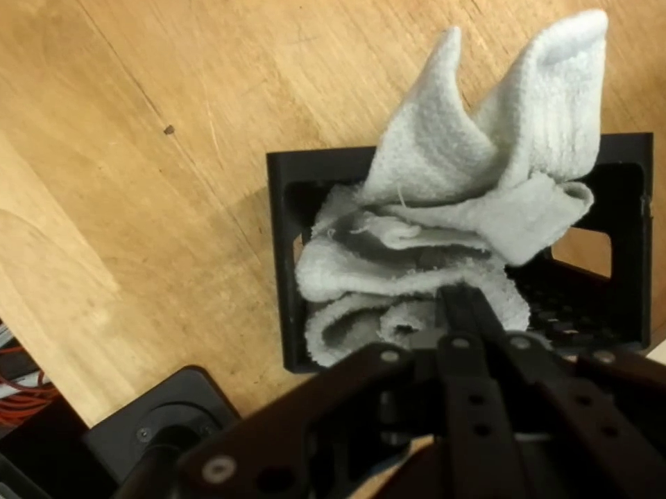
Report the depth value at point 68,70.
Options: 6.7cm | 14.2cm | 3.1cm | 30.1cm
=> 30.1cm
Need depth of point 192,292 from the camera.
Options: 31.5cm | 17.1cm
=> 31.5cm
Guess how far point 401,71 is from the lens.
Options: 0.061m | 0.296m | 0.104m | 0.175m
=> 0.296m
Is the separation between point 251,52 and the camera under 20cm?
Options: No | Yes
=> No
